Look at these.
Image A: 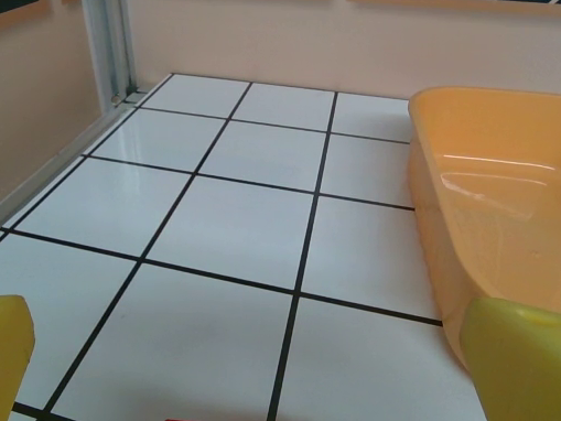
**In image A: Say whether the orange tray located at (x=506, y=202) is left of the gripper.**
No

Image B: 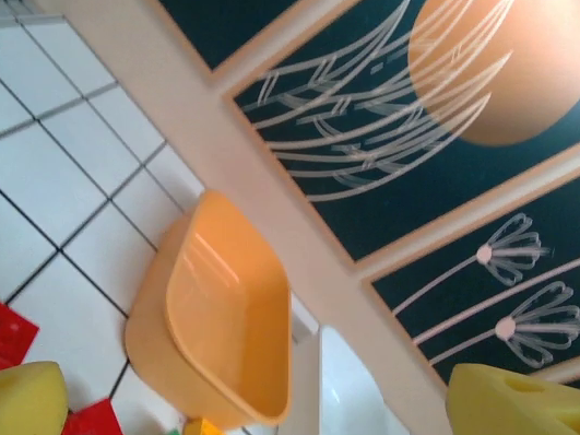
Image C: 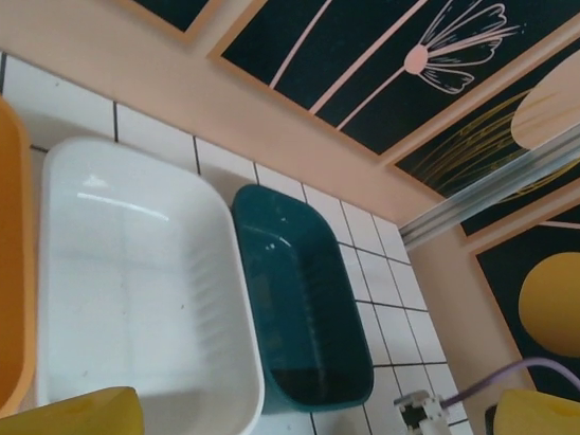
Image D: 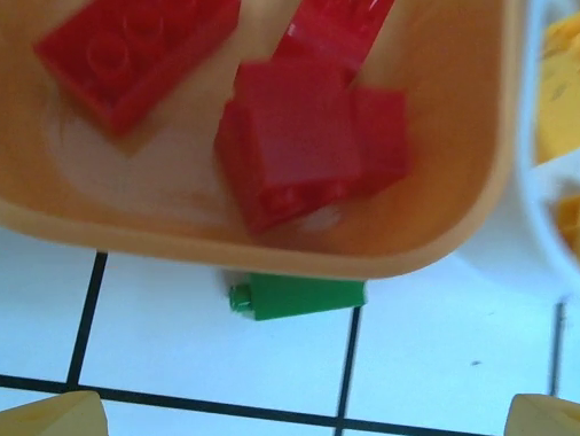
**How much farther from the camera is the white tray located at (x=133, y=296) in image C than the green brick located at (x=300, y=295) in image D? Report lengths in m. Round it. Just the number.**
0.21

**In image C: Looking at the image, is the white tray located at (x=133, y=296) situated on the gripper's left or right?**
left

